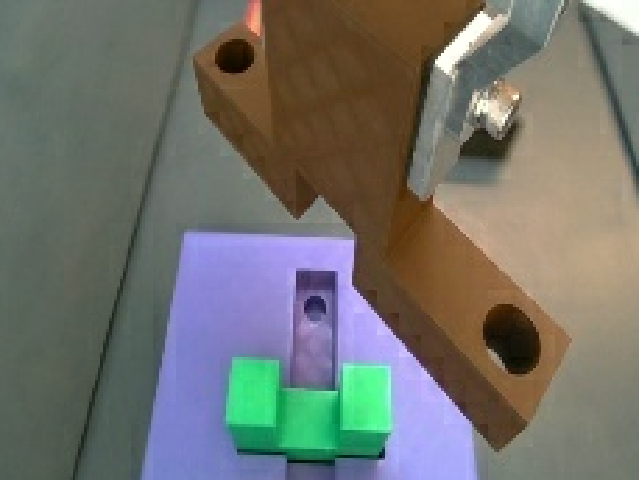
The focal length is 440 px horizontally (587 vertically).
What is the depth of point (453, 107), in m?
0.115
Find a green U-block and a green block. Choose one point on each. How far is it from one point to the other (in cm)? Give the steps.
Green U-block: pixel (263, 414), depth ≈ 26.4 cm
Green block: pixel (255, 386), depth ≈ 27.1 cm
Offset across the image ≈ 1.2 cm
Depth offset = 27.1 − 26.4 = 0.7 cm
Straight-line distance = √(offset across the image² + depth offset²) = √(1.2² + 0.7²) = 1.4 cm
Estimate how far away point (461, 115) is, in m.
0.115
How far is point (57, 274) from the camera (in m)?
0.364
